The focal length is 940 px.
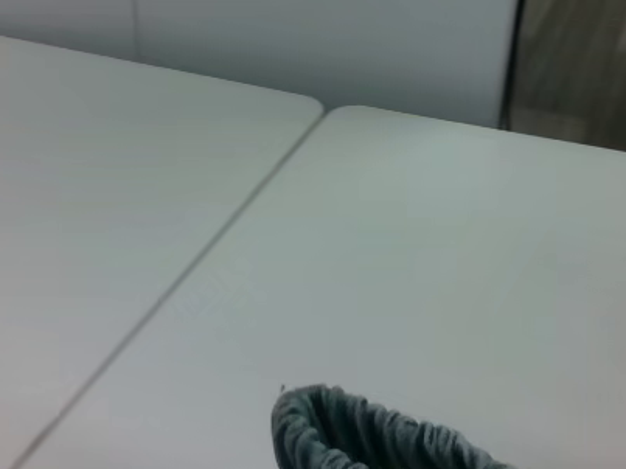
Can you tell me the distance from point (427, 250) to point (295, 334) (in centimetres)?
13.5

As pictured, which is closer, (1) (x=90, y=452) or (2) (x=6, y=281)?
(1) (x=90, y=452)

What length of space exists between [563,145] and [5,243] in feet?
1.548

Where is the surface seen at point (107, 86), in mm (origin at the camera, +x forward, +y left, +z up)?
(920, 202, 147)

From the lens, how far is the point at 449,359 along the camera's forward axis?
61.1 cm

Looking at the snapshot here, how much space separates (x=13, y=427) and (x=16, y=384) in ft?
0.119

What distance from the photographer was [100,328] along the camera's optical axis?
0.626 metres

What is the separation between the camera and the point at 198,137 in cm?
84.0

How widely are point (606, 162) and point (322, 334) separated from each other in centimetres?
32.7

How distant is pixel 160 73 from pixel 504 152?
0.351m

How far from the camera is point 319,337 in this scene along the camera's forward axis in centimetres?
62.5

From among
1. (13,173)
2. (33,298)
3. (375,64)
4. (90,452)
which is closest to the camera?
(90,452)

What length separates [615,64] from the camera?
2.155 m

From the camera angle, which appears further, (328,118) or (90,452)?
(328,118)

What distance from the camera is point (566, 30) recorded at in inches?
89.93

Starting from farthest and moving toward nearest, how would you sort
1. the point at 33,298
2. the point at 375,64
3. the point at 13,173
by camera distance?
the point at 375,64, the point at 13,173, the point at 33,298

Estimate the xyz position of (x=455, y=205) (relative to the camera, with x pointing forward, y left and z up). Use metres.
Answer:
(0.756, -0.112, 0.023)

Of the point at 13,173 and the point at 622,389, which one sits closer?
the point at 622,389

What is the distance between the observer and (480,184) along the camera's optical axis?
78.2 centimetres

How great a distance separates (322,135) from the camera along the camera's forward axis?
845mm

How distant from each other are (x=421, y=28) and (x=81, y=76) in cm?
34.0

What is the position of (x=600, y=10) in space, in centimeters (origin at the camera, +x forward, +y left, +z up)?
(236.2, -69.7, 54.9)

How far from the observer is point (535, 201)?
2.498 ft
